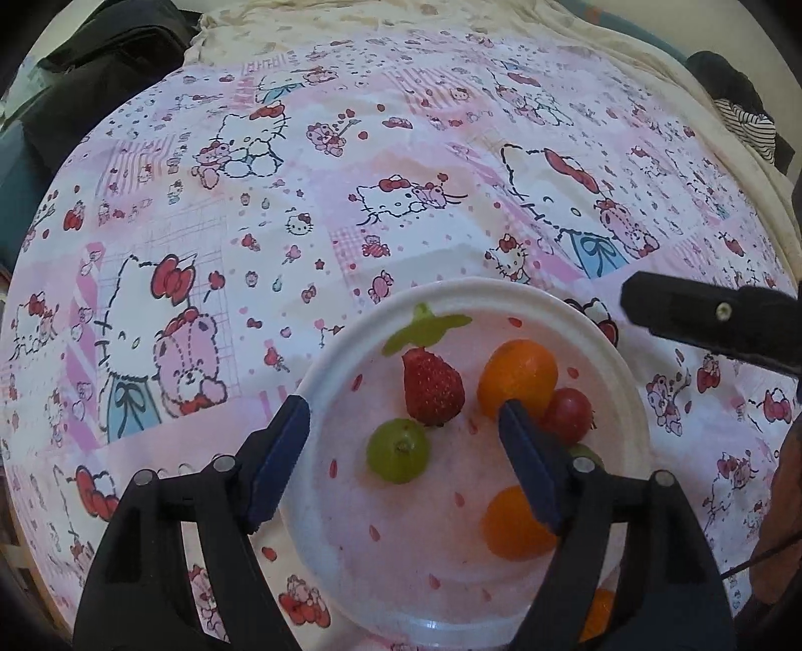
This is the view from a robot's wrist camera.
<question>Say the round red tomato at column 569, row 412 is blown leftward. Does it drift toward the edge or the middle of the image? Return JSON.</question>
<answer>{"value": "the middle"}</answer>
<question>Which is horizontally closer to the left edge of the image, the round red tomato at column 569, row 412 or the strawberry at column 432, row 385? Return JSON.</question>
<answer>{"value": "the strawberry"}</answer>
